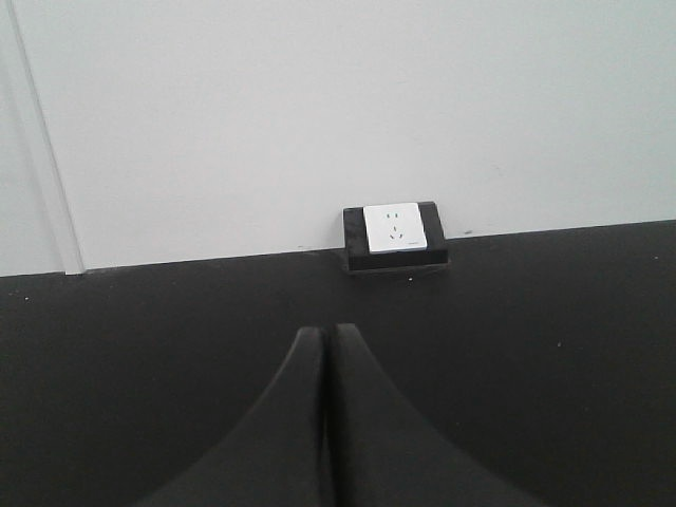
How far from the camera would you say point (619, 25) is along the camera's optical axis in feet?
2.396

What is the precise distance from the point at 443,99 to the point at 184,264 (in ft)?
1.541

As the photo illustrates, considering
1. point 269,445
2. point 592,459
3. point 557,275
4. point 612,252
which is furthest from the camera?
point 612,252

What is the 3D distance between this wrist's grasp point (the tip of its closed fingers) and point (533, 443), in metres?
0.387

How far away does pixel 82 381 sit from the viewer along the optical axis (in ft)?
1.827

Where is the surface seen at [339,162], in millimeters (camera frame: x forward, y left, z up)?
(792, -20, 103)

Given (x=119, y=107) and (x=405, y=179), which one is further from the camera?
(x=405, y=179)

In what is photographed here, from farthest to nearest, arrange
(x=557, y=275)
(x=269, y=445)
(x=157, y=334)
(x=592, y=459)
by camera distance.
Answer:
(x=557, y=275) → (x=157, y=334) → (x=592, y=459) → (x=269, y=445)

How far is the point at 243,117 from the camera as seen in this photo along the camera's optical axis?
0.756m

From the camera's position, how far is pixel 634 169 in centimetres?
81.9

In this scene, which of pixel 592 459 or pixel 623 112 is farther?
pixel 623 112

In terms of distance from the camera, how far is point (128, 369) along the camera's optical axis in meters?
0.573

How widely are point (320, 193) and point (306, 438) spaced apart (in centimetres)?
74.3

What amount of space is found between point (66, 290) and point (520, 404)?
0.628m

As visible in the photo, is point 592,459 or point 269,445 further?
point 592,459

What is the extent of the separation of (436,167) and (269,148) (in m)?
0.258

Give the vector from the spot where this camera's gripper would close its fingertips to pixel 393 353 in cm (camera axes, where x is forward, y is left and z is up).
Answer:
(44.5, -7.3, -10.5)

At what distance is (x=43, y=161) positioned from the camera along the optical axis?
29.84 inches

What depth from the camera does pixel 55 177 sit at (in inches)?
30.30

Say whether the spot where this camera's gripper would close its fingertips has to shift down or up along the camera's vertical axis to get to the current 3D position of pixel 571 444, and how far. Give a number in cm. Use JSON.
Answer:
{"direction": "down", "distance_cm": 14.7}

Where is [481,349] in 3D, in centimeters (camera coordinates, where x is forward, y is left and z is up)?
(56.2, -16.7, -12.9)

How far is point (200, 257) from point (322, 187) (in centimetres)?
22.9

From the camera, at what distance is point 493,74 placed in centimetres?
75.0

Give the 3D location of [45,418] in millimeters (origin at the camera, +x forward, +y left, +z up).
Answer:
(504, 271, -183)

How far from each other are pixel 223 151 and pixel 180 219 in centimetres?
13.1

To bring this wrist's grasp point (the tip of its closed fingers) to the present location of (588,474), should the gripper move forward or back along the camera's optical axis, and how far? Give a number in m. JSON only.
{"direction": "forward", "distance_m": 0.281}

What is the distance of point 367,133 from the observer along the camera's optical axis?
776mm
